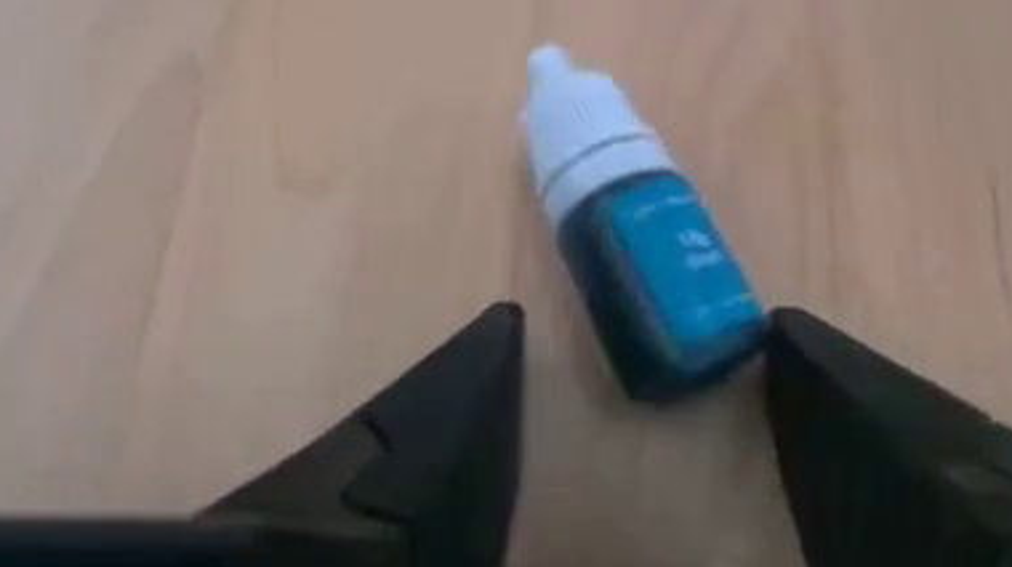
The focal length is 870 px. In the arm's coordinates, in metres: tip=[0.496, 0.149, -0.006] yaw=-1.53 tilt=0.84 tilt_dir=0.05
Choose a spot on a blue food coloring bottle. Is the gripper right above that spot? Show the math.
Blue food coloring bottle: pixel (635, 259)
Going straight down, the gripper lands at: (651, 367)
Offset right in the image ≈ -0.004 m
Offset up in the image ≈ 0.005 m
Image right, in the arm's axes = (cos(yaw), sin(yaw)) = (cos(-1.53), sin(-1.53)) = (0.041, -0.999)
Image up, in the arm's axes = (-sin(yaw), cos(yaw)) = (0.999, 0.041)
Move = offset right × image right + offset up × image up = -0.004 × (0.041, -0.999) + 0.005 × (0.999, 0.041) = (0.005, 0.004) m
New position = tip + move = (0.496, 0.149) + (0.005, 0.004) = (0.501, 0.153) m
Length of the move = √(0.005² + 0.004²) = 0.006 m
Lined up (within 0.02 m)? 0.006 < 0.02, so yes
